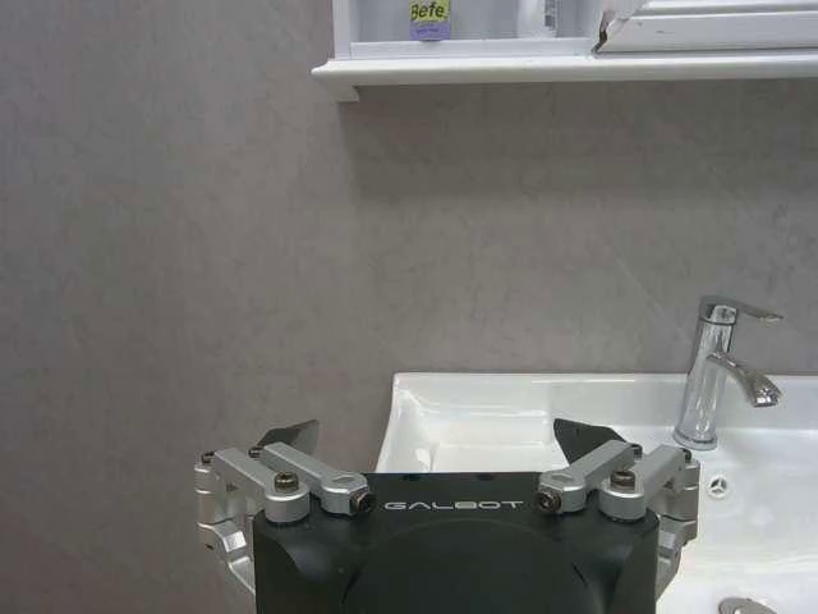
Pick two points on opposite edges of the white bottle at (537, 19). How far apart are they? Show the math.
True size ≈ 4.4 cm
Opposite edges: (518, 19), (557, 19)
Apparent size = 557 - 518 = 39 px
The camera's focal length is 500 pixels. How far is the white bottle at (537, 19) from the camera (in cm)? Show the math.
Depth = focal length * true size / apparent size = 500 * 4.4 / 39 = 56.4 cm
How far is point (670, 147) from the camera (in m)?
0.63
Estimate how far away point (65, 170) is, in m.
0.68
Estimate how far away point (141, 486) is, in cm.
78.2
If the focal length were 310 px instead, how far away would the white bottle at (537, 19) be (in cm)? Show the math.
Depth = focal length * true size / apparent size = 310 * 4.4 / 39 = 35.0 cm
